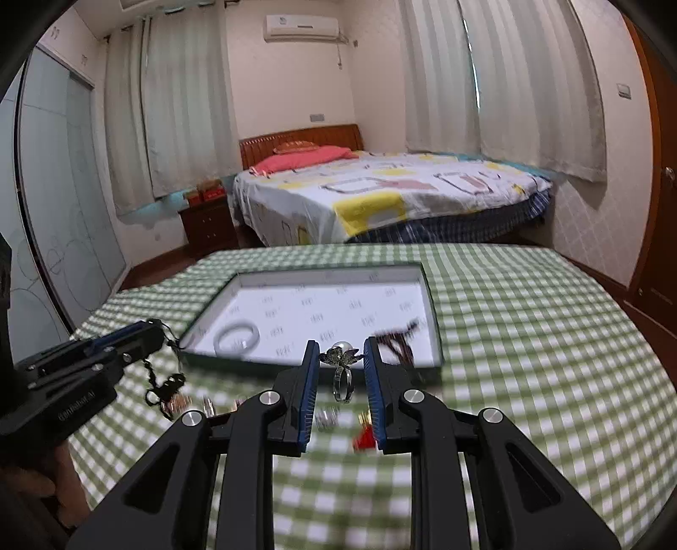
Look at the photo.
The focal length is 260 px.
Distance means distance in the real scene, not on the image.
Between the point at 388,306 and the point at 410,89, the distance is 219.9 cm.
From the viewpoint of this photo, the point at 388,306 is 36.7 cm away.
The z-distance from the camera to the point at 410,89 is 169.3 cm.
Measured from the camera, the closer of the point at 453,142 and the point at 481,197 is the point at 481,197.
